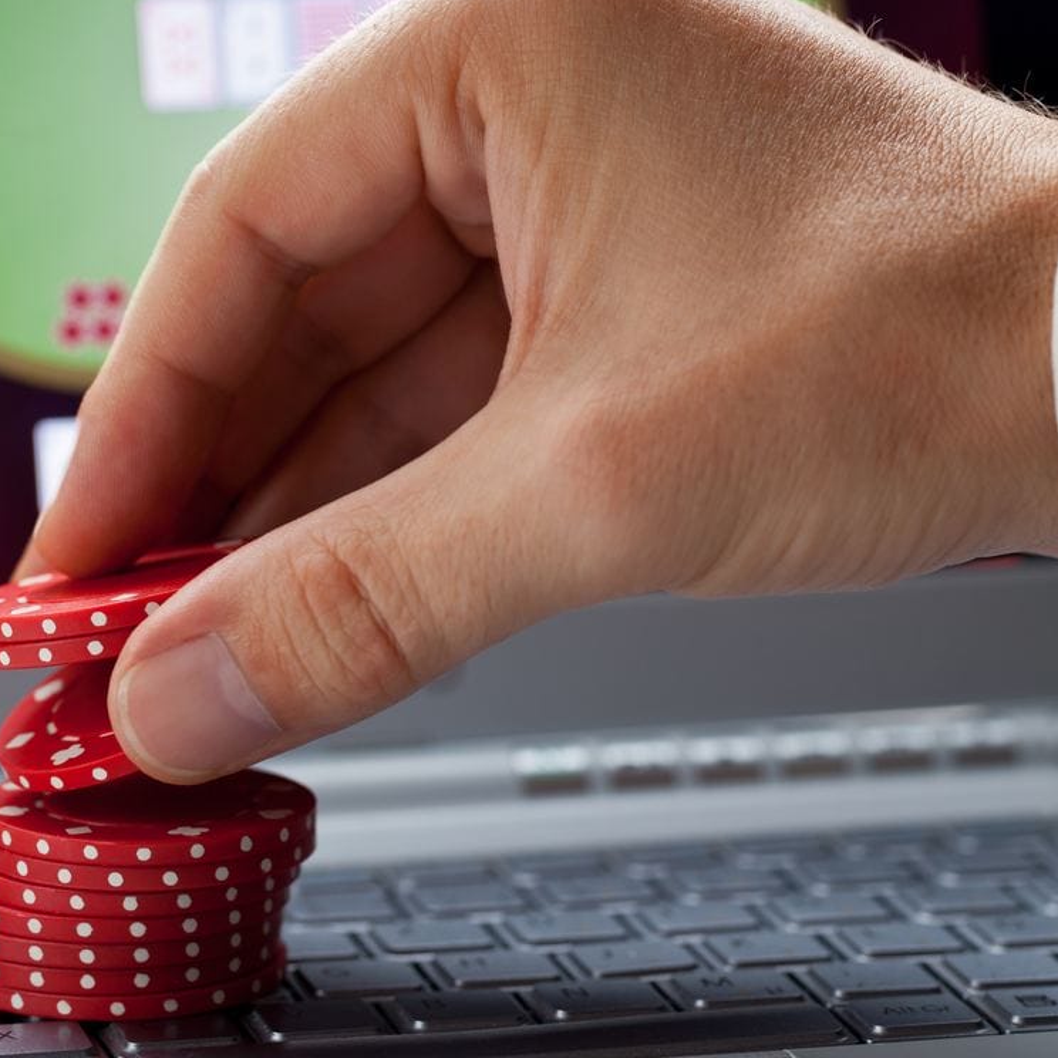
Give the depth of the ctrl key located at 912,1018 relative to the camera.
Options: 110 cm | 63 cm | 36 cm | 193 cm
36 cm
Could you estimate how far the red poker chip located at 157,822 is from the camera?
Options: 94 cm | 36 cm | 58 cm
36 cm
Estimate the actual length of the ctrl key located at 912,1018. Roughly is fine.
2 cm
